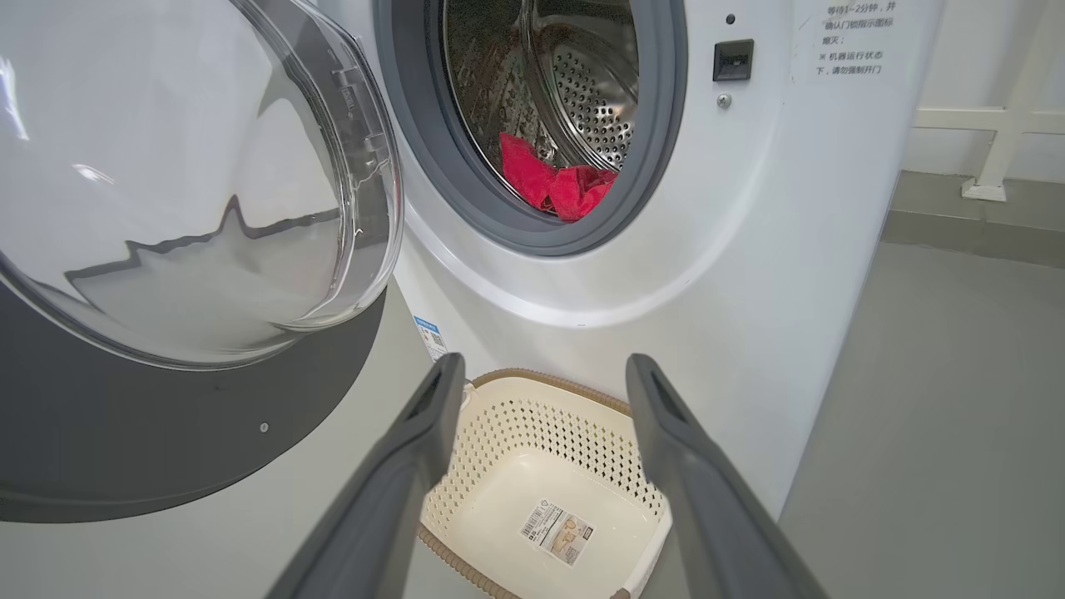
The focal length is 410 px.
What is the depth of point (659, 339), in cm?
36.8
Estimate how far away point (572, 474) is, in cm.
53.6
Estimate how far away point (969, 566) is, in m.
0.357
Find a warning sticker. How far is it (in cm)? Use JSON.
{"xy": [556, 529], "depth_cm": 48.0}
